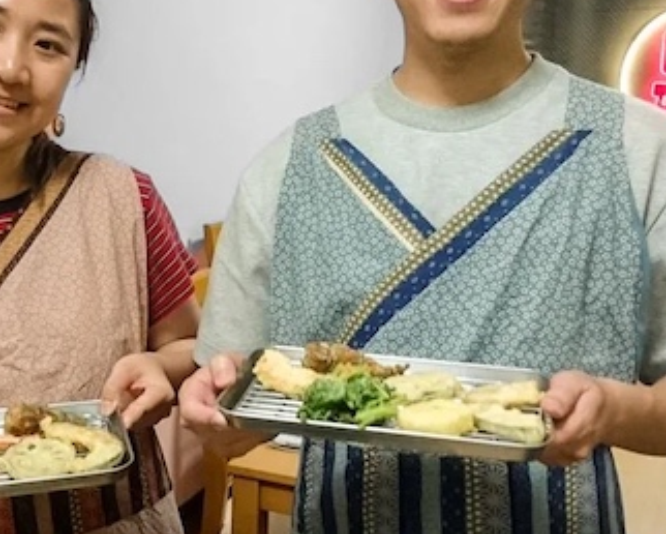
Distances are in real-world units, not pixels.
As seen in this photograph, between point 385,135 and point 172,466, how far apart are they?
1847 millimetres

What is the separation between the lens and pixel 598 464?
3.41 feet

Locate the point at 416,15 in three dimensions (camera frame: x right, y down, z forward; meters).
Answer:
(0.08, -0.23, 1.01)

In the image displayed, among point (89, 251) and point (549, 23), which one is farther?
point (549, 23)

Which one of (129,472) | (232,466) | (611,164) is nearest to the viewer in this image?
(611,164)

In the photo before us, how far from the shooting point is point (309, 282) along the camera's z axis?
1.05m

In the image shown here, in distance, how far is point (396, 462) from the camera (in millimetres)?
1030

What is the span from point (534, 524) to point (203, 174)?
2.31 m

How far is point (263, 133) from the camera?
3568mm

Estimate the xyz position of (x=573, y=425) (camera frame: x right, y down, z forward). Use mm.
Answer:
(194, 128, 883)

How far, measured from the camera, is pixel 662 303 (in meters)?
1.03

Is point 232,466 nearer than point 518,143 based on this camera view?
No

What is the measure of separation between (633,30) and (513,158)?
170 inches

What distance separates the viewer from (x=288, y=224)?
1.07m

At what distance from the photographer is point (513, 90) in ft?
3.45

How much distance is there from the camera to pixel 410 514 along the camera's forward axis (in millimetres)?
1021

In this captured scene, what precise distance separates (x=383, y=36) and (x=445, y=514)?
13.3 feet

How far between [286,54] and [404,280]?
280cm

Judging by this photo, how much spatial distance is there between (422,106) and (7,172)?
47 cm

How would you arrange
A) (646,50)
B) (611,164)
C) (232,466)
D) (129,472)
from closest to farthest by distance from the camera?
(611,164) < (129,472) < (232,466) < (646,50)

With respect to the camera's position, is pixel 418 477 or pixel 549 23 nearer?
pixel 418 477

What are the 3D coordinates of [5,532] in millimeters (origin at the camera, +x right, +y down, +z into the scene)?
(-360, 293, 1135)

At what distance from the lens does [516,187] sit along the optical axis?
1.00 metres
